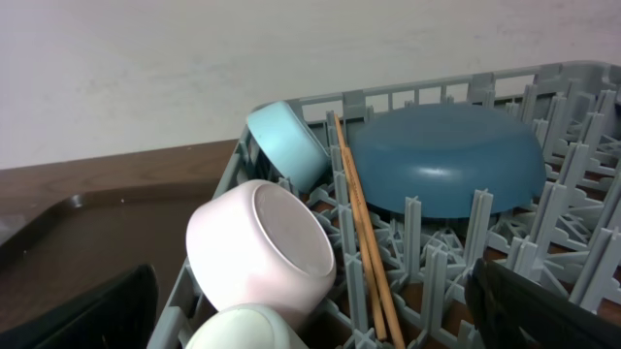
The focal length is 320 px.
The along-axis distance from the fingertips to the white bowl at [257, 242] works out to 9.0 cm.
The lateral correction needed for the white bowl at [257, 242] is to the left.
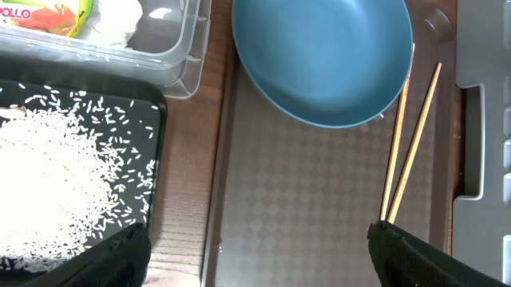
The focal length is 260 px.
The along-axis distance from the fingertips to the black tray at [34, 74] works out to 16.1 cm.
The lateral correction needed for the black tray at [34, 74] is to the left.
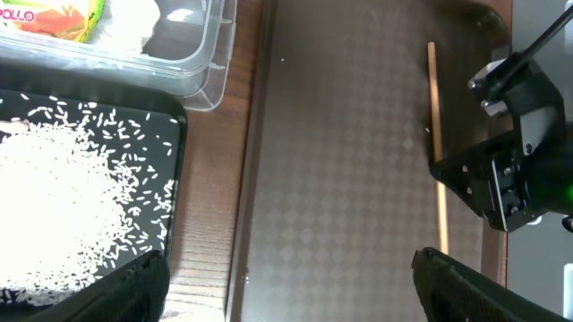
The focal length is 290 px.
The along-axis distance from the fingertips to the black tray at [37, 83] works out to 16.1 cm.
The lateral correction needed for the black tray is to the left.
